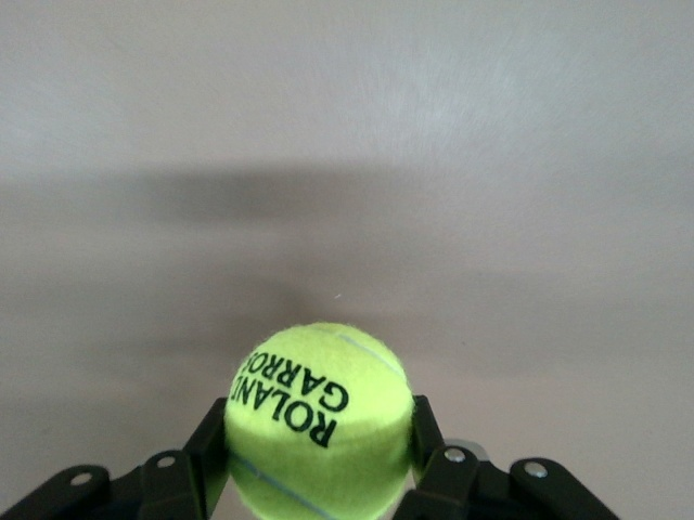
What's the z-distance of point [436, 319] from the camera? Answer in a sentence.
Seen from the camera, point [436, 319] lies at a depth of 25.3 cm.
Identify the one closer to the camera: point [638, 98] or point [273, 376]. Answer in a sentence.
In the depth comparison of point [638, 98] and point [273, 376], the closer one is point [273, 376].
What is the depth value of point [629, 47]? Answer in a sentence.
The distance between the camera and point [629, 47] comes out to 20.9 cm.
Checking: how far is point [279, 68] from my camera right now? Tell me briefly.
The z-distance from the camera to point [279, 68] is 21.7 cm.
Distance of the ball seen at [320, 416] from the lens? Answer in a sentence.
The ball seen at [320, 416] is at a depth of 12.0 cm.
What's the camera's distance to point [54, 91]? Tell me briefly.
Measured from the camera, point [54, 91] is 22.3 cm away.
